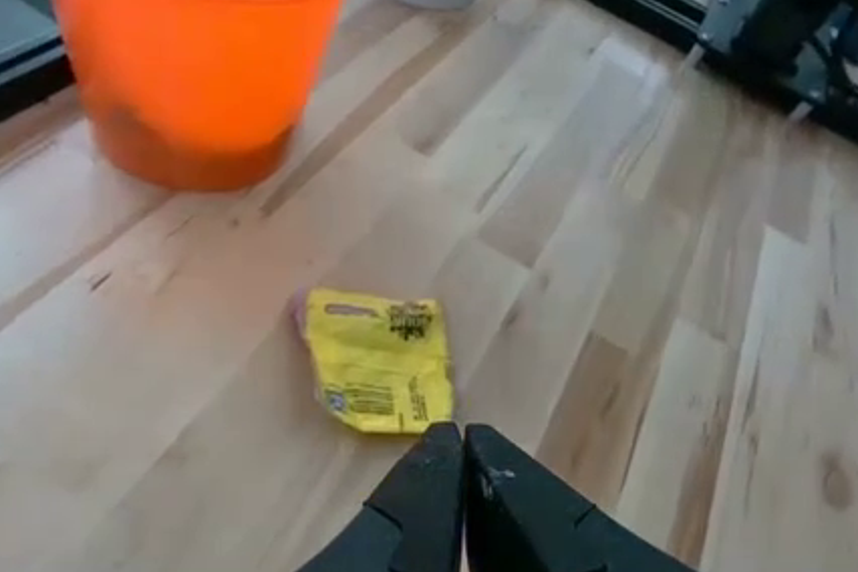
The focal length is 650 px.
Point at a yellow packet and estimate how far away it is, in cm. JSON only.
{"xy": [377, 337], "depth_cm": 30.7}
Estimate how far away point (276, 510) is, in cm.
25.7
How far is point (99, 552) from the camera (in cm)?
23.1
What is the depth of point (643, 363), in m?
0.36
